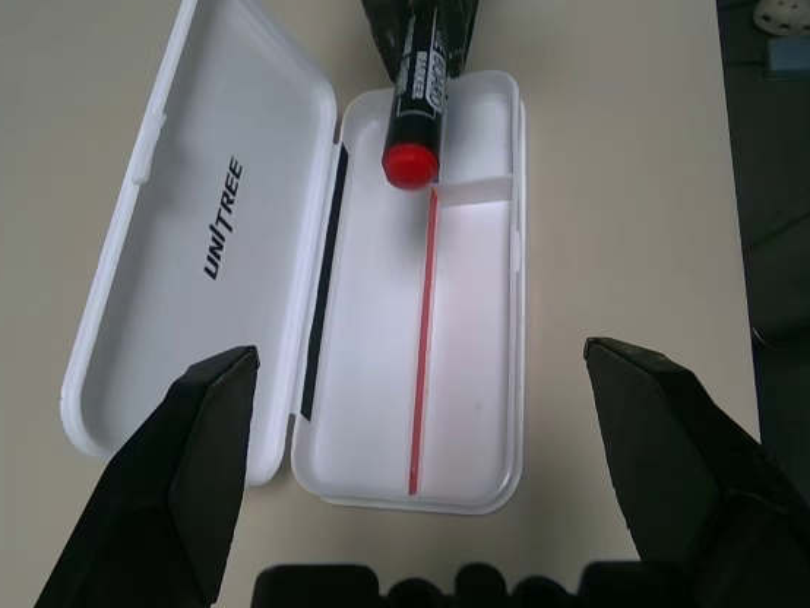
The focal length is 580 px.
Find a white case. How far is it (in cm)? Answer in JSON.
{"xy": [240, 105], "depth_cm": 23.8}
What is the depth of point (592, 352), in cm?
11.7
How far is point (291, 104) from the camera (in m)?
0.26
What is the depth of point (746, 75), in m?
1.04
